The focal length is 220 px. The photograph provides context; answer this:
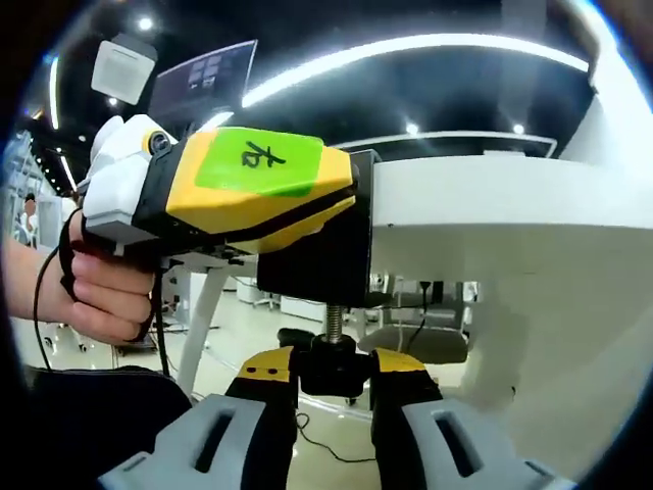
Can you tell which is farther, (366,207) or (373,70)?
(373,70)

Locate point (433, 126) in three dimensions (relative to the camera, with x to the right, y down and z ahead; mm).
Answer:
(1400, -1728, 2543)

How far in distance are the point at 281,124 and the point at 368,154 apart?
342.9 cm

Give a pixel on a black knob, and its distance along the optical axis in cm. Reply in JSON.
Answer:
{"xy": [332, 362], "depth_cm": 8.6}

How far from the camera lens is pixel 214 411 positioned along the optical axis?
45 mm

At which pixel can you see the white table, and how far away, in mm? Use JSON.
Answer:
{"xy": [490, 194], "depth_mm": 53}

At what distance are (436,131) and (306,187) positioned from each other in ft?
11.198

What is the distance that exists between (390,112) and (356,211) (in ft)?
10.221

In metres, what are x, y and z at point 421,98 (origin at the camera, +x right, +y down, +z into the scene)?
(1.102, -1.894, 2.140)

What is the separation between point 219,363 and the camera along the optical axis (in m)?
1.181

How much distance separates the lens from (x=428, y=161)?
6.3cm

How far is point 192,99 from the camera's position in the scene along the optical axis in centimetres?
59.5

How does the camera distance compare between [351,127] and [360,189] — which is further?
[351,127]

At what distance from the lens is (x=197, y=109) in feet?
2.048

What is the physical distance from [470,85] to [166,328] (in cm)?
416.1

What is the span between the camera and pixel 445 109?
7.255 feet

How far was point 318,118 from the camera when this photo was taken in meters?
2.748

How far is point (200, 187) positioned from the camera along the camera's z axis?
41 mm

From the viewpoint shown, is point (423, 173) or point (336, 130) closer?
point (423, 173)
